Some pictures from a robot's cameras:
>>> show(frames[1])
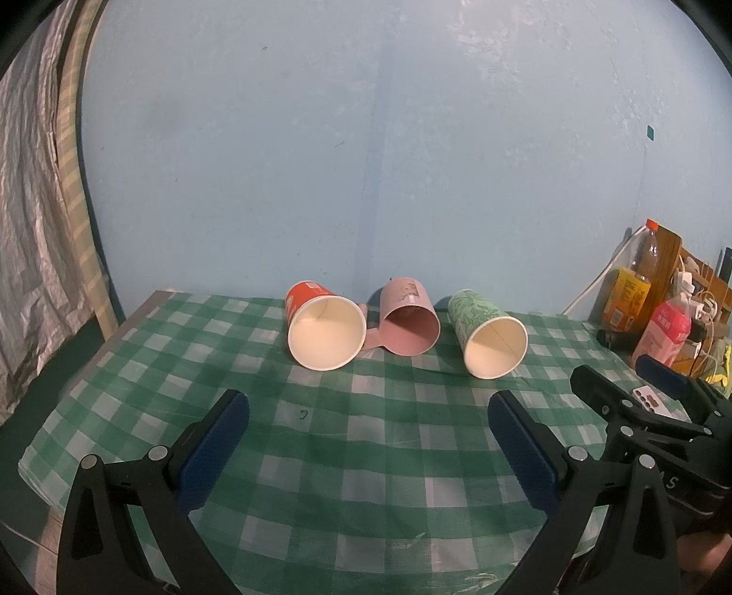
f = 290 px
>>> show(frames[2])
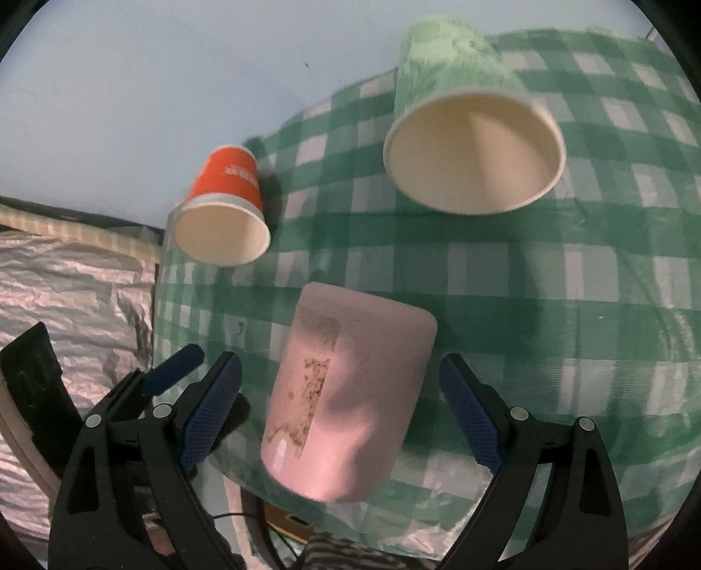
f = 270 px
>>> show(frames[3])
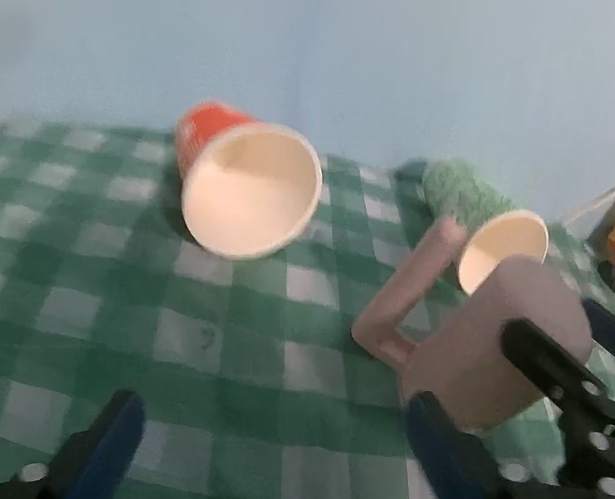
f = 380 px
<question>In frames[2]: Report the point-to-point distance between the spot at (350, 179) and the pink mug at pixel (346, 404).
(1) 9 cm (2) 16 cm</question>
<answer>2</answer>
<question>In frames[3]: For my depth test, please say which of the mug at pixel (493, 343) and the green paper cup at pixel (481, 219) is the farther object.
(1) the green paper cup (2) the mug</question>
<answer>1</answer>
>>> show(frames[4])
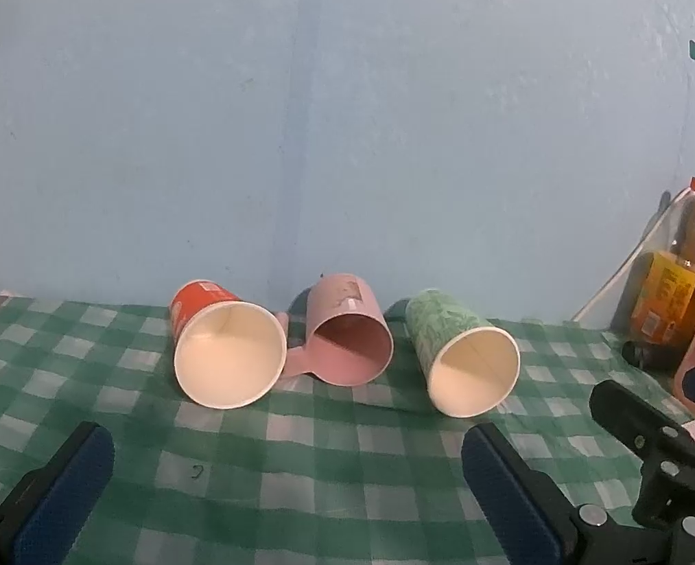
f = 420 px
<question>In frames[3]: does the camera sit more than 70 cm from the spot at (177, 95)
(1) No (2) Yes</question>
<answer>1</answer>
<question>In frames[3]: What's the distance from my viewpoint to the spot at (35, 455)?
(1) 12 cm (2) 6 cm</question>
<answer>1</answer>
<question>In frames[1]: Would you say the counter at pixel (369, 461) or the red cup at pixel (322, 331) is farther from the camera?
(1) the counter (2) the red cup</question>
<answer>2</answer>
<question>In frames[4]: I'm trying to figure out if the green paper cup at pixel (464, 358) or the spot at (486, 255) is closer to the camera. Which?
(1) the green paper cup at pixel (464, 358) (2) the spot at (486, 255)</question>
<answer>1</answer>
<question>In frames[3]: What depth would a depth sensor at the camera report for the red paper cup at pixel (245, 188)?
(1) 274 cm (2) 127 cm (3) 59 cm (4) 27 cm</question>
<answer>4</answer>
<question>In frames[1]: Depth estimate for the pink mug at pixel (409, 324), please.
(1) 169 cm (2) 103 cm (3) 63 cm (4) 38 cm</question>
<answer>4</answer>
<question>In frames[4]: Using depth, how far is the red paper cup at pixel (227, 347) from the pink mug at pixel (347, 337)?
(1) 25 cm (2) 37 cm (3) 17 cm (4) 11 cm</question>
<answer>4</answer>
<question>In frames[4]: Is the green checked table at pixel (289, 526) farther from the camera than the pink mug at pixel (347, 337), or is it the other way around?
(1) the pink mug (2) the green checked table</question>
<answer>1</answer>
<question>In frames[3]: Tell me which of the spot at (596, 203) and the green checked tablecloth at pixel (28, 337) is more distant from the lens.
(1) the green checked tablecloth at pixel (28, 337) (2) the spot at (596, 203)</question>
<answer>2</answer>
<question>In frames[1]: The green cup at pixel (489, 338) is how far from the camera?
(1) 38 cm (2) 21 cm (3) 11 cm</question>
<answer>1</answer>
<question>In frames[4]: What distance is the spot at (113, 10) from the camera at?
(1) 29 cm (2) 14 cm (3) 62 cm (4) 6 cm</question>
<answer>1</answer>
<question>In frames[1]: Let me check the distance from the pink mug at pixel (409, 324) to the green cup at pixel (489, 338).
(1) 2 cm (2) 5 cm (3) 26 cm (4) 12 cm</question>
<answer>4</answer>
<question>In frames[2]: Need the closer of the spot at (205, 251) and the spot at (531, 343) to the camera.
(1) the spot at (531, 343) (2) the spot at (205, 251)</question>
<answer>1</answer>
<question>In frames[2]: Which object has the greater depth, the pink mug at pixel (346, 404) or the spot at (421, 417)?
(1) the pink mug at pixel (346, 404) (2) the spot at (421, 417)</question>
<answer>2</answer>
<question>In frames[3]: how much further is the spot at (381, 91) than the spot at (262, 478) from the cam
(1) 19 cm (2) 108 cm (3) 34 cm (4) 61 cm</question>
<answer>1</answer>
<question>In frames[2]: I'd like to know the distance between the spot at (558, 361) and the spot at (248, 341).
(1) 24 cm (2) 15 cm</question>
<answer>1</answer>
